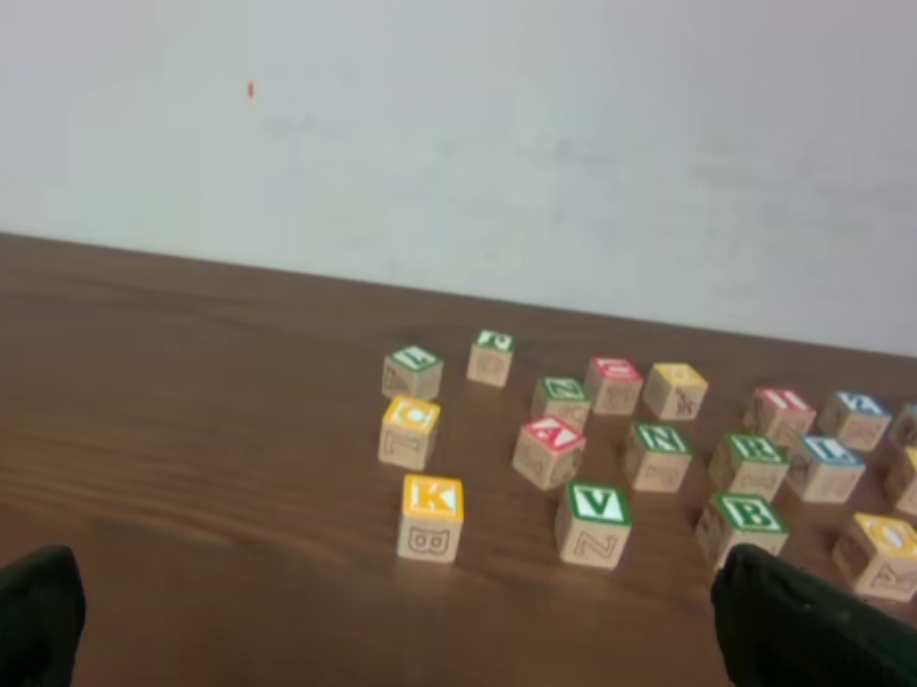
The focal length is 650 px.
Input: If a tracker's offset is estimated x minus true x (rightward positive), and it put the estimate on the yellow block located at (430, 493) when the truth was the small wooden cube located at (884, 555), is the offset positive or negative?
Output: negative
Input: Does the small wooden cube located at (884, 555) lie within pixel columns width / 2 to width?
Output: yes
